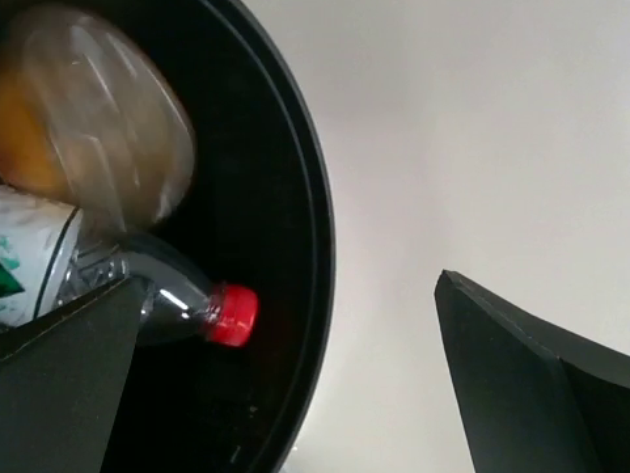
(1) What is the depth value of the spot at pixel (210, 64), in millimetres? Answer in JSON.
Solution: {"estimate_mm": 240}
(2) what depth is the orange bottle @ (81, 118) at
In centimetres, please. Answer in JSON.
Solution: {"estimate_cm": 23}
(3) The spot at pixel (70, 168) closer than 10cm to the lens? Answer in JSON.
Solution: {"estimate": false}
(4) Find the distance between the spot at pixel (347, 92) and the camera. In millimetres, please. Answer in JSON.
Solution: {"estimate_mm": 368}
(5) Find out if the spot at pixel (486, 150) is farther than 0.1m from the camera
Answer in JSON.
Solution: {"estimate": true}
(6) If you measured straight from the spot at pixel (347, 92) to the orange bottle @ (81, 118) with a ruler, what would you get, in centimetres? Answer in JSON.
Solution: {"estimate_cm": 19}
